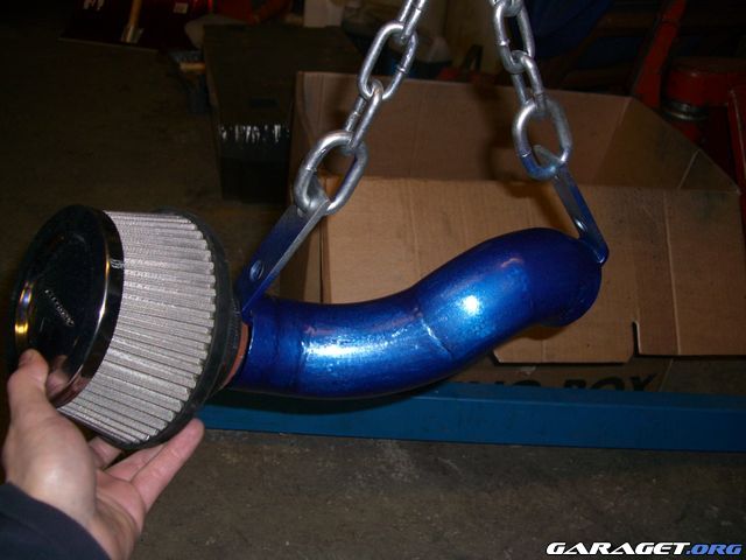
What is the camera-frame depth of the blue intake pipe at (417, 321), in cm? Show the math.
Edges: (238, 368), (600, 274)
True size across the line of sight ≈ 27.7 cm
Size in pixels = sqrt((600 - 238)^2 + (368 - 274)^2) = 374 px
Focal length ≈ 820 px
Distance from the camera = focal length * true size / size in pixels = 820 * 27.7 / 374 = 60.7 cm
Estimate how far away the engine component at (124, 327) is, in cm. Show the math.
Edges: (125, 212), (125, 450)
True size across the line of sight ≈ 15.5 cm
Size in pixels = 450 - 212 = 238 px
Distance from the camera = focal length * true size / size in pixels = 820 * 15.5 / 238 = 53.4 cm
